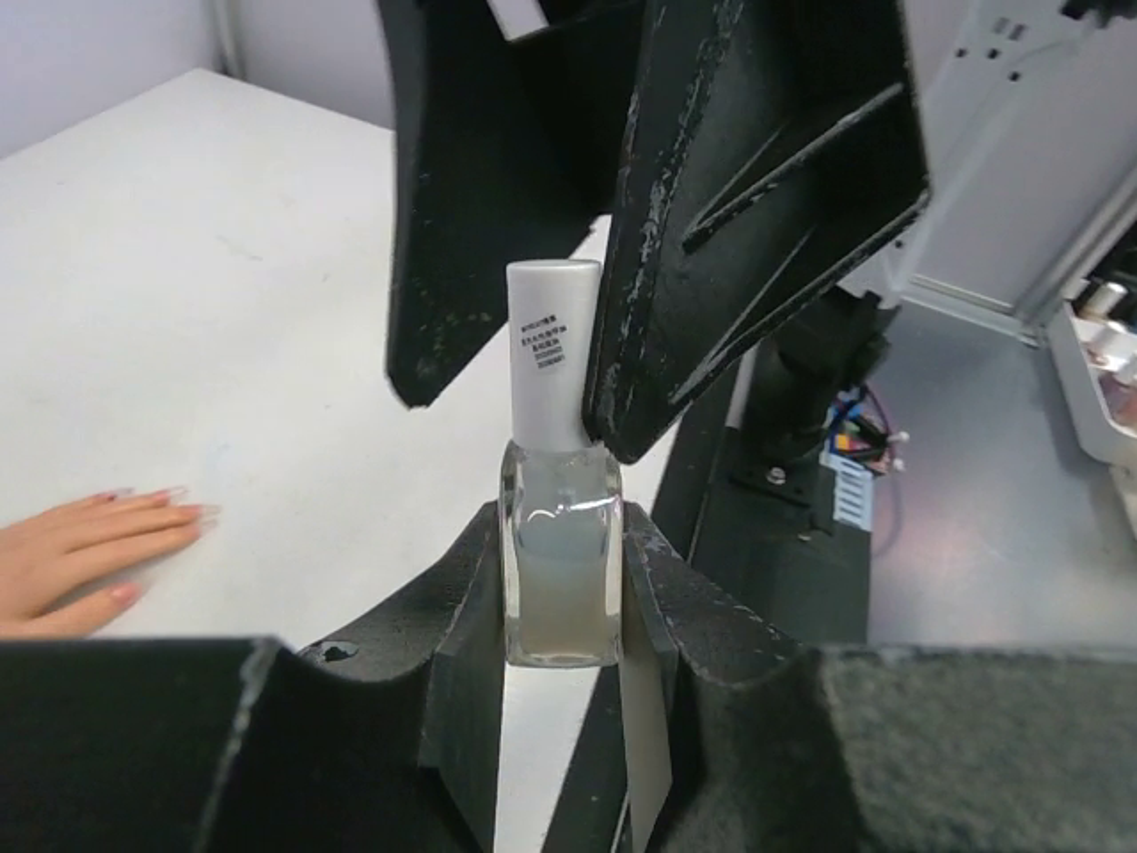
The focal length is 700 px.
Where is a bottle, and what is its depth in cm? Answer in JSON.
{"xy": [562, 505], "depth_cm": 12.2}
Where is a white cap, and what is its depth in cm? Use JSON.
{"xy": [555, 294], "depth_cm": 11.6}
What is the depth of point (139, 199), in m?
0.663
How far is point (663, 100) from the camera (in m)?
0.105
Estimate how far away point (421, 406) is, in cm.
16.2
